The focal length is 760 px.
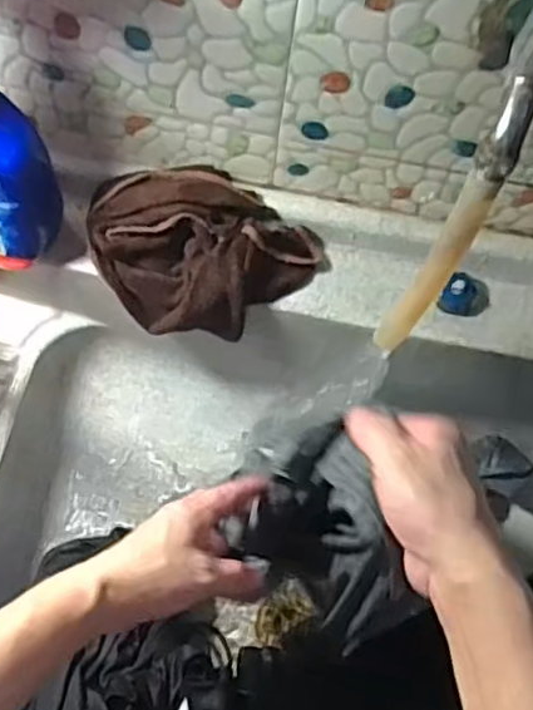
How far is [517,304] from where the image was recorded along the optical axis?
25.17 inches

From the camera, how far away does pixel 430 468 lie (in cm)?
40.2

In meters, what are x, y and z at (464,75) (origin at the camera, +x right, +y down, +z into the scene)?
(0.121, -0.170, 0.509)

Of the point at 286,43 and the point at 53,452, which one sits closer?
the point at 286,43

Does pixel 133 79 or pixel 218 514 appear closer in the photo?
pixel 218 514

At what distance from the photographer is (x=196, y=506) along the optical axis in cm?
48.2

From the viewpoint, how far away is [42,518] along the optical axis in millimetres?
694

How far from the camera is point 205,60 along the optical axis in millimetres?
535

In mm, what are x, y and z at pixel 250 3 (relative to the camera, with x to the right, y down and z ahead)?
(-12, -209, 489)

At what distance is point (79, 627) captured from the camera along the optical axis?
40.9cm

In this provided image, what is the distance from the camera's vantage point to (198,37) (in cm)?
51.7

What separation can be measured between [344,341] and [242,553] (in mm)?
232

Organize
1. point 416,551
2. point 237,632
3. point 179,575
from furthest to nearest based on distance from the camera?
point 237,632, point 179,575, point 416,551

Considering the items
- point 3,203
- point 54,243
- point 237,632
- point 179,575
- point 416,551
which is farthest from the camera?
point 237,632

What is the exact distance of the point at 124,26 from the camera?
52.2cm

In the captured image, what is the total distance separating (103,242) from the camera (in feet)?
1.989

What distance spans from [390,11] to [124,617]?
15.29 inches

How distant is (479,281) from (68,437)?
0.399 metres

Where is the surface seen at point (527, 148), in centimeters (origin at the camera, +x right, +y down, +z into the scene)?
(17.6, -13.8, 55.7)

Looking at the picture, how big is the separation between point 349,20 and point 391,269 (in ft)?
0.691

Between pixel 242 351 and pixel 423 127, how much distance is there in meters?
0.270

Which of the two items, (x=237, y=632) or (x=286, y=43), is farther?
(x=237, y=632)

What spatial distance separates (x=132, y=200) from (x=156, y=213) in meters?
0.022
